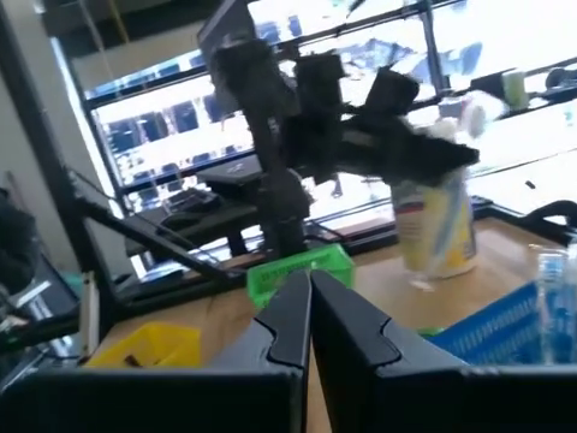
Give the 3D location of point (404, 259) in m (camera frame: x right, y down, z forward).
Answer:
(0.173, 0.064, 0.590)

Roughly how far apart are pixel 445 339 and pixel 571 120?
391.4cm

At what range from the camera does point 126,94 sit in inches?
126.43

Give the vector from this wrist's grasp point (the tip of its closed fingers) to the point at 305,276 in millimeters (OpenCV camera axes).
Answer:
(-3, -3, -9)

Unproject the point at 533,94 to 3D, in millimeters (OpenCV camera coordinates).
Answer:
(1421, -710, 2292)

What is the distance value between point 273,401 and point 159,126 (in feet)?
11.65

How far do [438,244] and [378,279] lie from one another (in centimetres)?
11.2

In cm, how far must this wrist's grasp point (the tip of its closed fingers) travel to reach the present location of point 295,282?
1.6

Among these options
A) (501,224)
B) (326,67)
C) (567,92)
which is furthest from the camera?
(567,92)

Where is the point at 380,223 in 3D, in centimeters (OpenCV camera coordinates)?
(18.6, 1.3, 79.8)

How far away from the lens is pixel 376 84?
40.7 centimetres

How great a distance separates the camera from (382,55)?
11.099 ft

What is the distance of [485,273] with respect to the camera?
0.54 metres

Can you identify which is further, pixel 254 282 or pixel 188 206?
pixel 188 206

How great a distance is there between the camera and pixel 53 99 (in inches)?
118.18

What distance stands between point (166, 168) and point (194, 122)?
1.572 feet

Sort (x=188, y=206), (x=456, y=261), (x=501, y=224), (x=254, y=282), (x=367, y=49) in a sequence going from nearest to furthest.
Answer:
1. (x=456, y=261)
2. (x=254, y=282)
3. (x=501, y=224)
4. (x=188, y=206)
5. (x=367, y=49)

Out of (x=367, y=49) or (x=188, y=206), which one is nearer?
(x=188, y=206)

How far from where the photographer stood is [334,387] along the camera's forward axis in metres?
0.08

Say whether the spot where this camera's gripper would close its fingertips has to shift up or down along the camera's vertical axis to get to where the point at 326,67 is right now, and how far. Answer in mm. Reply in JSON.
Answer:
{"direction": "up", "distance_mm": 177}

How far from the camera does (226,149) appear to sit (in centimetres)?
337.4

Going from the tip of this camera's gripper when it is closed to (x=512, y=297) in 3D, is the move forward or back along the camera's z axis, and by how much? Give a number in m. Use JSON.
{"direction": "forward", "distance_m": 0.261}

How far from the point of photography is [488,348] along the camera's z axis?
0.36 m

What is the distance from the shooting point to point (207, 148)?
3.37 m

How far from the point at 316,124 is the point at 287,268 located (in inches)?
10.40

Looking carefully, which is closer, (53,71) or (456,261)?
(456,261)

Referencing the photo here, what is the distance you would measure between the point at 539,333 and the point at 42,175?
729 mm
